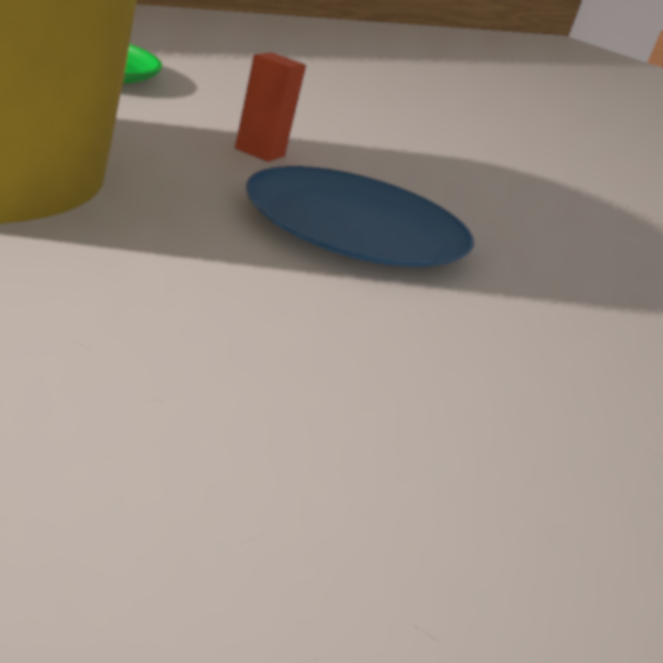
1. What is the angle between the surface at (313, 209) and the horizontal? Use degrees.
0 deg
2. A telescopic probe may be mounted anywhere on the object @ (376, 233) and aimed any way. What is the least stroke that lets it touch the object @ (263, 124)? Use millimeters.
35 millimetres
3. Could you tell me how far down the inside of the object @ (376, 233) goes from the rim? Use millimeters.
9 millimetres
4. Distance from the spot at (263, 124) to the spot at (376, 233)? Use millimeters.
130 millimetres
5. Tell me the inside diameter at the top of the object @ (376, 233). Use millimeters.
135 millimetres
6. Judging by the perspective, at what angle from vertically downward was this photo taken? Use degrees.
63 deg
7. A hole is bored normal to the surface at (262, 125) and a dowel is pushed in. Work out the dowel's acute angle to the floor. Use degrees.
0 deg
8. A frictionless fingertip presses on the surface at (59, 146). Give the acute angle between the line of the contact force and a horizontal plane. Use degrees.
3 deg
